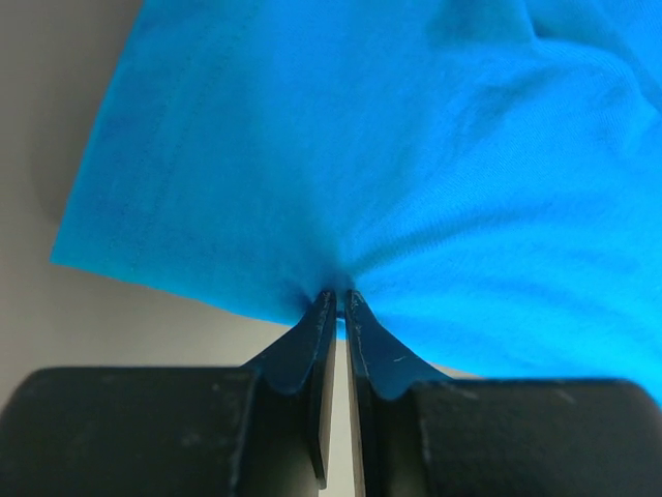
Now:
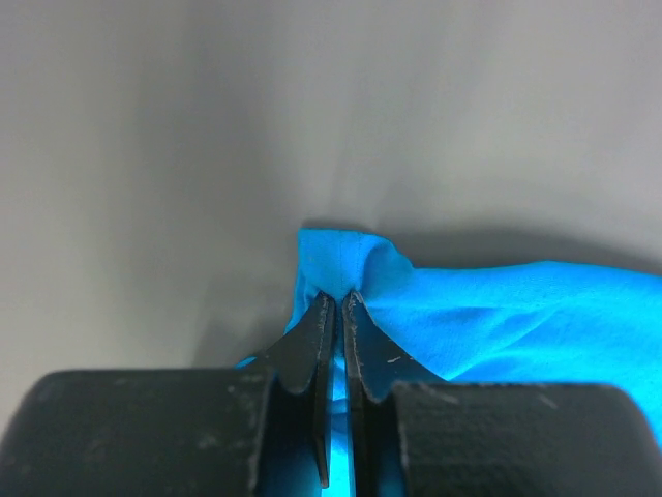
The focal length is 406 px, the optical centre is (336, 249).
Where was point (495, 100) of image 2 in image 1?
out of view
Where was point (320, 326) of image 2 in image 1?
on the gripper
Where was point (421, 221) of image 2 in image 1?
out of view
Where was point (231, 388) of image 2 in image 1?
on the gripper
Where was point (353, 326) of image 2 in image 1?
on the gripper
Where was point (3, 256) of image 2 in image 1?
out of view
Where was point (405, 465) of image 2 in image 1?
on the gripper
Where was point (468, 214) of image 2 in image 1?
out of view
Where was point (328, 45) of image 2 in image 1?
out of view
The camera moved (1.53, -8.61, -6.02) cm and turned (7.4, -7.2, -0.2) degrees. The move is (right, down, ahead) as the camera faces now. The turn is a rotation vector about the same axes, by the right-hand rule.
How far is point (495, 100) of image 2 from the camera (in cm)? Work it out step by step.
In image 1: out of view, so can't triangulate
Depth by eye ≈ 12.9 cm
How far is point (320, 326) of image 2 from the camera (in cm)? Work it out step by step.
In image 1: it moves with the camera, so can't triangulate
Depth by eye ≈ 10.7 cm
